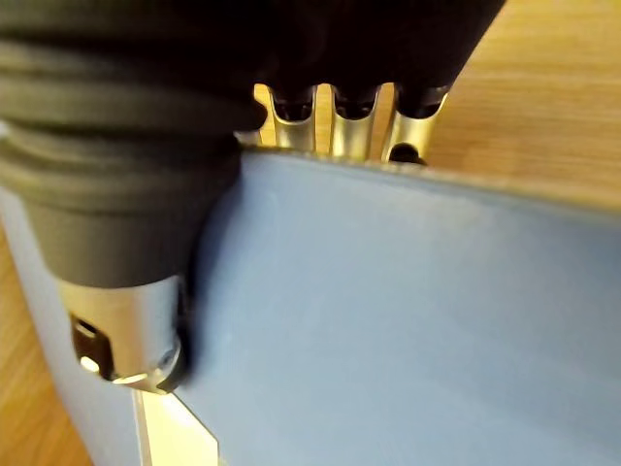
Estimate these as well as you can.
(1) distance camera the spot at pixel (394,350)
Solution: That's 0.067 m.
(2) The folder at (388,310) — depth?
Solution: It's about 0.064 m away.
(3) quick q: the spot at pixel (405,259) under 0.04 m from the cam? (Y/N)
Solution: N.
